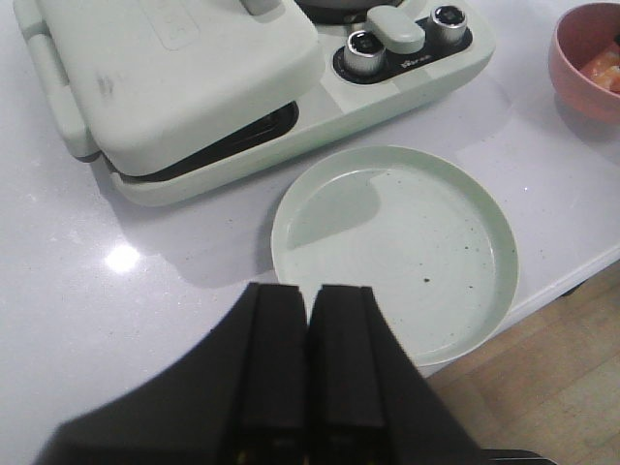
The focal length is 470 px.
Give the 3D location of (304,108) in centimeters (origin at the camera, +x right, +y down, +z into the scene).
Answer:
(-0.5, -8.0, 37.2)

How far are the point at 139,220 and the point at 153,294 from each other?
66 millimetres

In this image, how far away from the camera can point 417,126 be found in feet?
1.460

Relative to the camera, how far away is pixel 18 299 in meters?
0.345

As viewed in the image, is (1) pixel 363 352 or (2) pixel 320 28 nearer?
(1) pixel 363 352

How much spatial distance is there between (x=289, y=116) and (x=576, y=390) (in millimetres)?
1085

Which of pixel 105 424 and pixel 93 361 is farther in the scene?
pixel 93 361

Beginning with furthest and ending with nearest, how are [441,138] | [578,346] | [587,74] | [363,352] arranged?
[578,346] → [587,74] → [441,138] → [363,352]

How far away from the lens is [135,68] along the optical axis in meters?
0.318

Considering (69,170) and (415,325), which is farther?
(69,170)

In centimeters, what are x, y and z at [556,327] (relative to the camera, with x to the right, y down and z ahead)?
(60.5, 28.8, 118.0)

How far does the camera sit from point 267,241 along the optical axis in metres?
0.376

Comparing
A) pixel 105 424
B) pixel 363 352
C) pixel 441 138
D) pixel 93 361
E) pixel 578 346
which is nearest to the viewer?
pixel 105 424

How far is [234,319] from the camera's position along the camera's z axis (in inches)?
3.83

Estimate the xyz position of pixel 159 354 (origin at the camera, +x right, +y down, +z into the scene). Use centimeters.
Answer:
(-10.4, 9.9, 32.9)

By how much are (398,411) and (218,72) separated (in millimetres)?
276

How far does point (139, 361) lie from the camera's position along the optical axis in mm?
326

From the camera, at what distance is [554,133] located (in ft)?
1.467

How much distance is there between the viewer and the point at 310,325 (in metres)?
0.106

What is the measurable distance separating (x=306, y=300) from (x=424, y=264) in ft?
0.314

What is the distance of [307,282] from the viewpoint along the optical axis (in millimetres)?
354

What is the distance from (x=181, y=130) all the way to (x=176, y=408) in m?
0.256

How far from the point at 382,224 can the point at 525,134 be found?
0.577 ft
